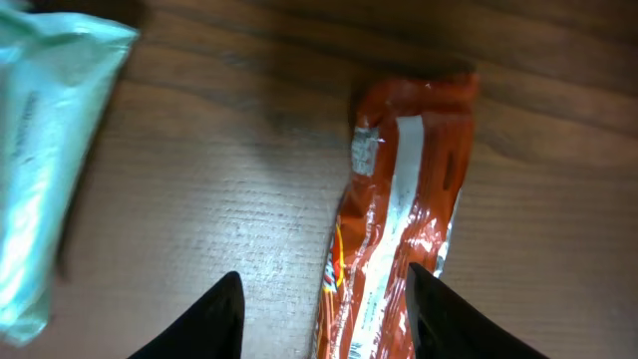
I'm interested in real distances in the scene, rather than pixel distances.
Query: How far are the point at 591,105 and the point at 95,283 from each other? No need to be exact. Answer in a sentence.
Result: As the crow flies, the point at 591,105 to the point at 95,283 is 23 cm.
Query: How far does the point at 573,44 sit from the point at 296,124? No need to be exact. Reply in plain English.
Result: Straight-line distance, the point at 296,124 to the point at 573,44: 11 cm.
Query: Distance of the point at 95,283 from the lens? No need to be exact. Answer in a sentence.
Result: The distance between the lens and the point at 95,283 is 15 cm.
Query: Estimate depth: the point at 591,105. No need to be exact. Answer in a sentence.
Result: The point at 591,105 appears at a camera distance of 13 cm.
